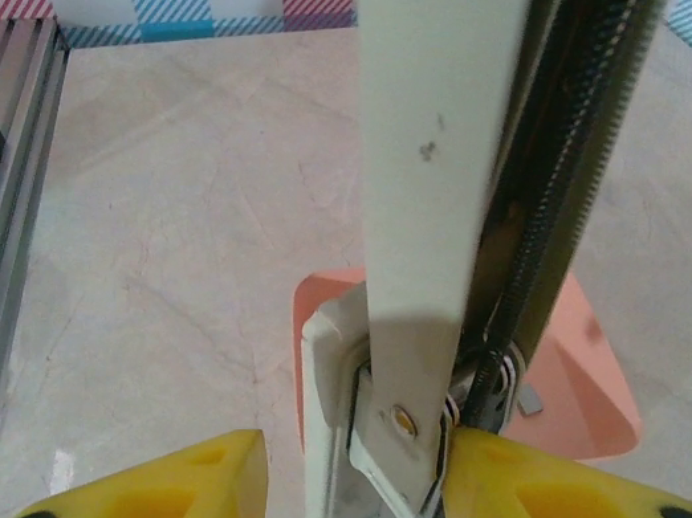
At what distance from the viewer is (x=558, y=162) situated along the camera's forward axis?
0.198 feet

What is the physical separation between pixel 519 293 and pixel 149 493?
58 mm

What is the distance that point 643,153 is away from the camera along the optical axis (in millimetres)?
486

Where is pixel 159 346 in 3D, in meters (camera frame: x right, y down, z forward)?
(-0.121, 0.057, 0.338)

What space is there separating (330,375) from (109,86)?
0.523 meters

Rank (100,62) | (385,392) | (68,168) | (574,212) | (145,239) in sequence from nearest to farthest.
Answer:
(574,212) < (385,392) < (145,239) < (68,168) < (100,62)

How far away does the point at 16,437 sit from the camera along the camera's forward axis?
29.6cm

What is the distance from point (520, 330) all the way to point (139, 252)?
35.6cm

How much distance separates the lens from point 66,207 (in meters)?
0.412

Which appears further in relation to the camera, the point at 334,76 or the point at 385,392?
the point at 334,76

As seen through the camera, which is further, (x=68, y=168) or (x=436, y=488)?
(x=68, y=168)

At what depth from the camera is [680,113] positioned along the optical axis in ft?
1.738

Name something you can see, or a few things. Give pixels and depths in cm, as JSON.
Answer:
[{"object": "tray", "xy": [595, 386], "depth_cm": 31.0}, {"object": "stapler", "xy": [438, 142], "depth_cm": 5.1}]

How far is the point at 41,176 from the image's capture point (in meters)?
0.435

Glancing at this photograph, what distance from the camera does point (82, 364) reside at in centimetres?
32.6

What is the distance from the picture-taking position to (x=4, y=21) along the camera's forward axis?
0.585m

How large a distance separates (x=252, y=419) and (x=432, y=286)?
0.893 ft

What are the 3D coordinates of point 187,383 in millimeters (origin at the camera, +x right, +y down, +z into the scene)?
(-98, 77, 322)
